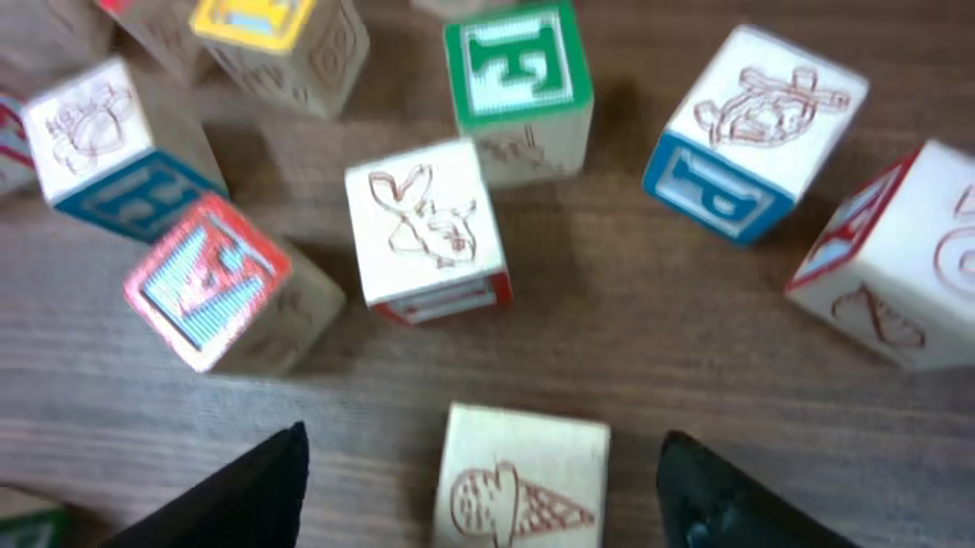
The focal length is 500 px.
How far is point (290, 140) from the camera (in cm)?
14.7
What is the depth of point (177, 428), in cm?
12.8
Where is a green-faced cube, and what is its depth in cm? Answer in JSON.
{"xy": [511, 69], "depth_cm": 11.1}
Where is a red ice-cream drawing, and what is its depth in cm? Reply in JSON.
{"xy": [518, 480], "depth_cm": 8.7}
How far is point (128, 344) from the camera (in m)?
0.136
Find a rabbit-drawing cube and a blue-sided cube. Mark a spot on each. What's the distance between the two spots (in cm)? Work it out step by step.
Rabbit-drawing cube: pixel (427, 229), depth ≈ 10.3 cm
Blue-sided cube: pixel (748, 130), depth ≈ 10.2 cm
Difference in the image plane ≈ 7.0 cm
Depth difference = 10.3 - 10.2 = 0.1 cm
Distance = sqrt(difference in the image plane^2 + depth difference^2) = sqrt(7.0^2 + 0.1^2) = 7.0 cm
